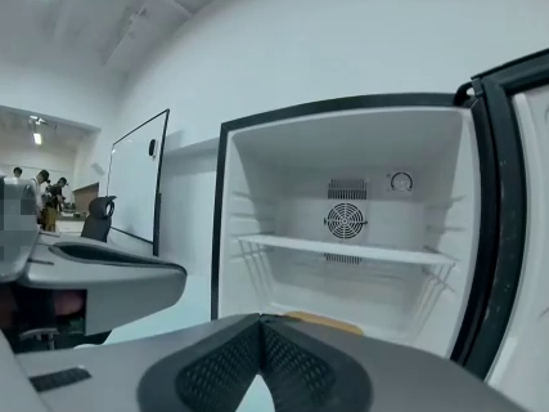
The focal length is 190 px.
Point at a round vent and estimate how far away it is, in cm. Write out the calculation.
Location: (345, 222)
Edges: (332, 234), (358, 208)
Span in pixels = √((358 - 332)² + (234 - 208)²) = 37 px
True span ≈ 8.2 cm
Depth = focal length × true span / span in pixels = 190 × 8.2 / 37 = 42.1 cm
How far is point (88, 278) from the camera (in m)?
0.07
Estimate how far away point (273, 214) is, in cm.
48.7
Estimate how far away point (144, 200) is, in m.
1.31
